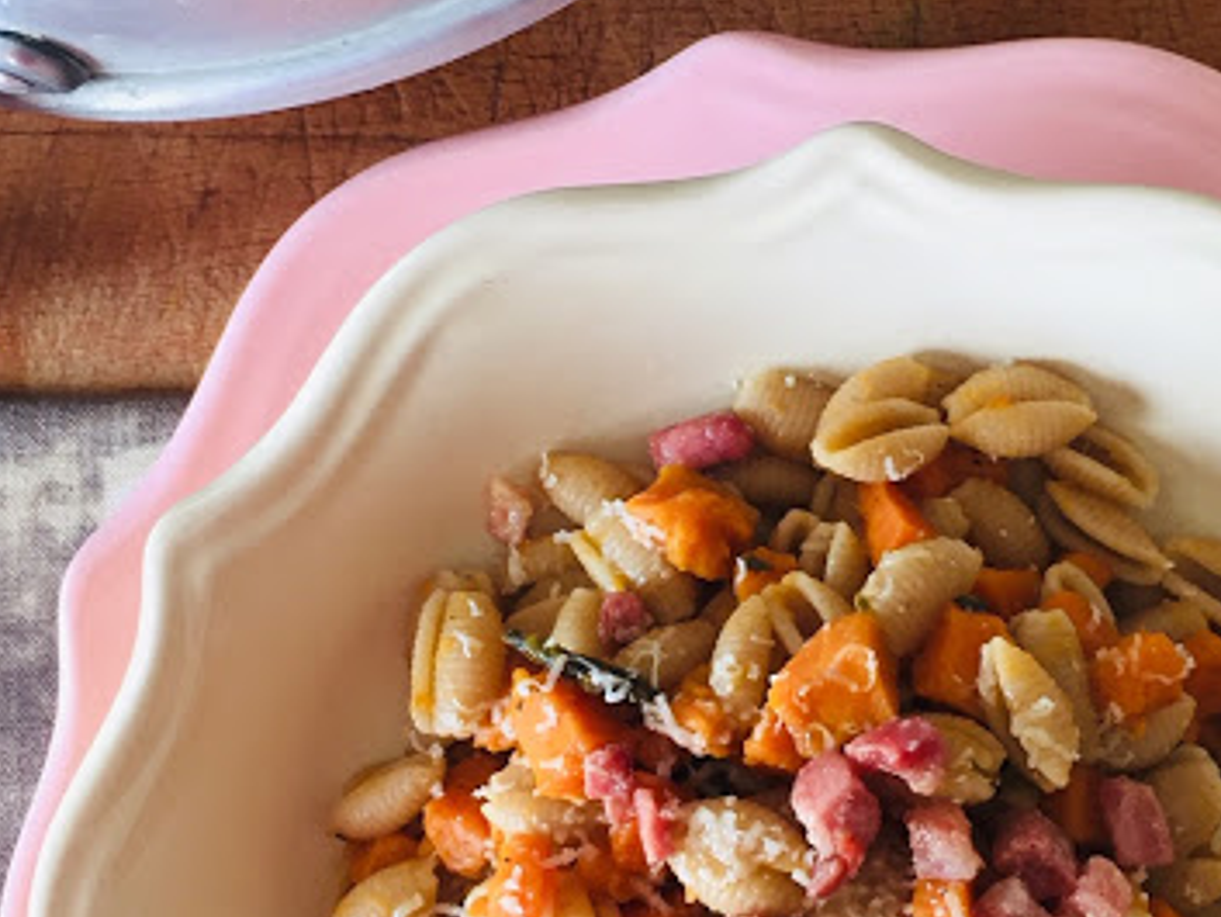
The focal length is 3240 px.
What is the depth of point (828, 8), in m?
0.551
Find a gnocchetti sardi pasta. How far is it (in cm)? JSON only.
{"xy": [852, 915], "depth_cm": 45.9}
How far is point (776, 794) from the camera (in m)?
0.469
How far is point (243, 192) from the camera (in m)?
0.552
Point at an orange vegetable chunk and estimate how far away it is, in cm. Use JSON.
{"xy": [693, 520], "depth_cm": 47.4}
